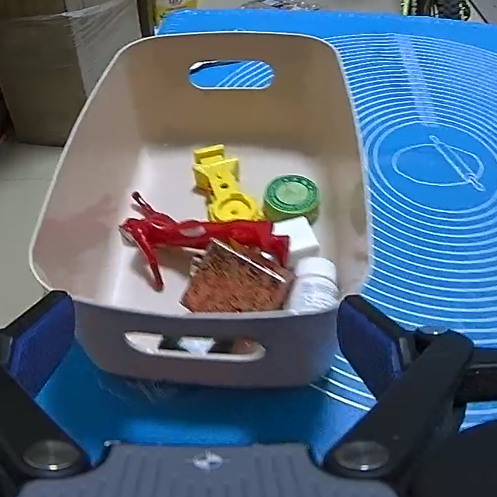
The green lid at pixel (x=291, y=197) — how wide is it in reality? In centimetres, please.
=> 4.8 centimetres.
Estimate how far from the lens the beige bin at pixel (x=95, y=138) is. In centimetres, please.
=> 40.6 centimetres.
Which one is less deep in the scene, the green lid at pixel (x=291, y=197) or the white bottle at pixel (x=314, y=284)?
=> The white bottle.
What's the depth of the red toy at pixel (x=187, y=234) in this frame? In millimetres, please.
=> 395 millimetres.
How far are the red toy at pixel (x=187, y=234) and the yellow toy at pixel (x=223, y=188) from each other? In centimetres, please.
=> 8.1 centimetres.
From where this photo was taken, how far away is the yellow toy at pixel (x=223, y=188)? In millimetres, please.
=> 464 millimetres.
